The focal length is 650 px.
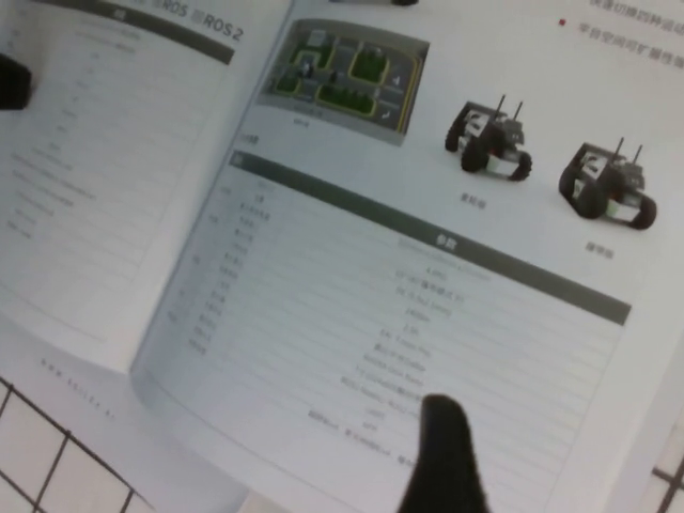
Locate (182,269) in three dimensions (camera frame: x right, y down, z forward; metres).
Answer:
(-0.069, 0.000, 0.284)

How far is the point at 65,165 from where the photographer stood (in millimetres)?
311

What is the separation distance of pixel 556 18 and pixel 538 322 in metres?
0.106

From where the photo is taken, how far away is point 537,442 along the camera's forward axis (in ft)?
0.715

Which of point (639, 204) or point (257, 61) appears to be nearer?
point (639, 204)

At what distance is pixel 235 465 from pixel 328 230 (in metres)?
0.095

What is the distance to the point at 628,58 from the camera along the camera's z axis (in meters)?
0.223

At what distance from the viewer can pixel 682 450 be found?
21.0 cm

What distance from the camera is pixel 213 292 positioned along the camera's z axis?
26.8 centimetres

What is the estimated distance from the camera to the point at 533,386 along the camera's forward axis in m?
0.219

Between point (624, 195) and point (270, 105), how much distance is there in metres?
0.143

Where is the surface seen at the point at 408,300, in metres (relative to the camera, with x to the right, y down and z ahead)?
(0.025, 0.011, 0.230)

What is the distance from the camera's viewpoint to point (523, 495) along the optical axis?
21.8 cm

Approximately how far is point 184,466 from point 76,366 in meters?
0.074

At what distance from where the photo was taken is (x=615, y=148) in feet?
0.725

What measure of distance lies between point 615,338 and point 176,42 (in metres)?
0.224

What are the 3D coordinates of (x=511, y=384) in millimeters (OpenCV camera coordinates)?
(58, 39, 221)

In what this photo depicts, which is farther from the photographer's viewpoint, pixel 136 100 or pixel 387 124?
pixel 136 100

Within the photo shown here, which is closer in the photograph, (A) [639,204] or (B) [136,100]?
(A) [639,204]

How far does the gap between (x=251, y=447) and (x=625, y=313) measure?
0.459 feet

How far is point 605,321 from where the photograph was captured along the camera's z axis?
217 millimetres
